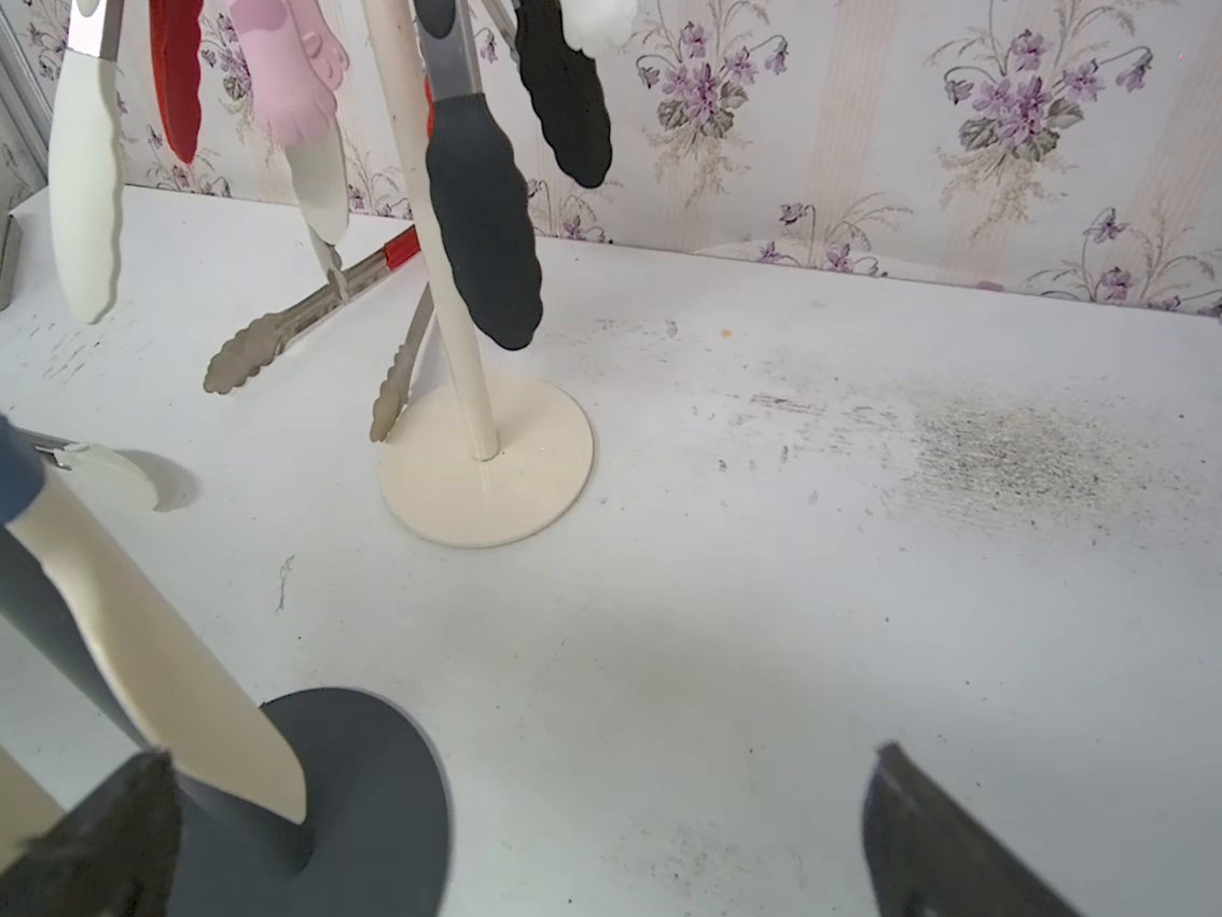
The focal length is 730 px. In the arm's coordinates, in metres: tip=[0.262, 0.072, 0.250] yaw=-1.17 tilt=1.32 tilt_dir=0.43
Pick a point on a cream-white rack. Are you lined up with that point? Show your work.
Cream-white rack: pixel (486, 462)
Where the gripper would land if it went straight down: below the picture
Error right in the picture ~ -0.042 m
Error up in the picture ~ 0.281 m
Picture right, in the arm's axes = (cos(yaw), sin(yaw)) = (cos(-1.17), sin(-1.17)) = (0.390, -0.921)
Picture up, in the arm's axes = (-sin(yaw), cos(yaw)) = (0.921, 0.390)
Move = error right * picture right + error up * picture up = -0.042 * (0.390, -0.921) + 0.281 * (0.921, 0.390) = (0.242, 0.148) m
New position = tip + move = (0.262, 0.072) + (0.242, 0.148) = (0.504, 0.220) m
Distance to move = sqrt(0.242**2 + 0.148**2) = 0.284 m
Lined up (within 0.02 m)? 0.284 >= 0.02, so no
